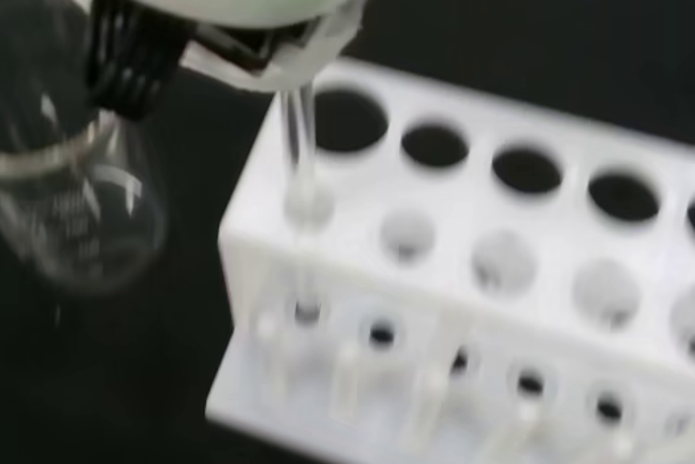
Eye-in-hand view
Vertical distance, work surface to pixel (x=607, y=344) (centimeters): 9
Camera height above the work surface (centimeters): 30
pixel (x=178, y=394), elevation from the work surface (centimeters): 0
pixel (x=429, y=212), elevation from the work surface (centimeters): 9
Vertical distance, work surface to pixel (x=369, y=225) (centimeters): 9
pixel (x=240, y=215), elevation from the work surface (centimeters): 9
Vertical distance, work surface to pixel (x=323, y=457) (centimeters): 0
